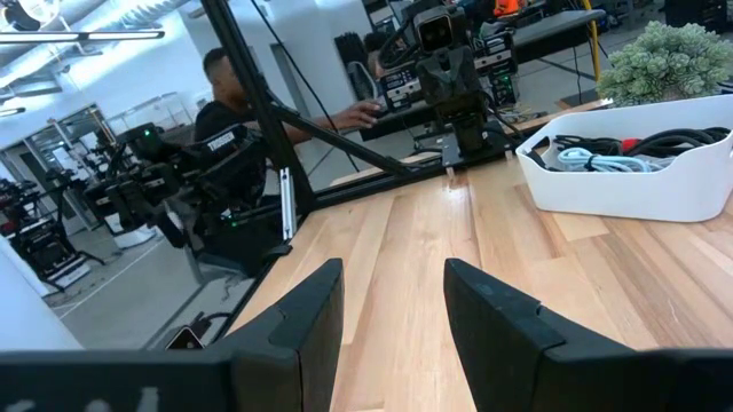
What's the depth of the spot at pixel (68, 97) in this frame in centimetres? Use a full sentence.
The distance between the lens and the spot at pixel (68, 97) is 449.0 centimetres.
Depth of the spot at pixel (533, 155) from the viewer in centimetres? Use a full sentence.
Seen from the camera, the spot at pixel (533, 155) lies at a depth of 47.1 centimetres.
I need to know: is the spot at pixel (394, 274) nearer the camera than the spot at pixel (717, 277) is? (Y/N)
N
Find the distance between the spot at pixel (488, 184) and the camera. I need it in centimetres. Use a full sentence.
The spot at pixel (488, 184) appears at a camera distance of 59.5 centimetres.
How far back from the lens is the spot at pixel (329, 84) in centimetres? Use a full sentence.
From where the picture was taken, the spot at pixel (329, 84) is about 529.1 centimetres away.
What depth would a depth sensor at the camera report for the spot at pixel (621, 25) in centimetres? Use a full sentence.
Seen from the camera, the spot at pixel (621, 25) lies at a depth of 443.2 centimetres.
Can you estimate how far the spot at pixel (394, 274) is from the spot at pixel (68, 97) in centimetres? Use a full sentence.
A string stretched from the spot at pixel (68, 97) to the spot at pixel (394, 274) would measure 561.5 centimetres.
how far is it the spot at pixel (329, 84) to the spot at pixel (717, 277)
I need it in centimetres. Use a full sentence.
The spot at pixel (329, 84) and the spot at pixel (717, 277) are 537.7 centimetres apart.
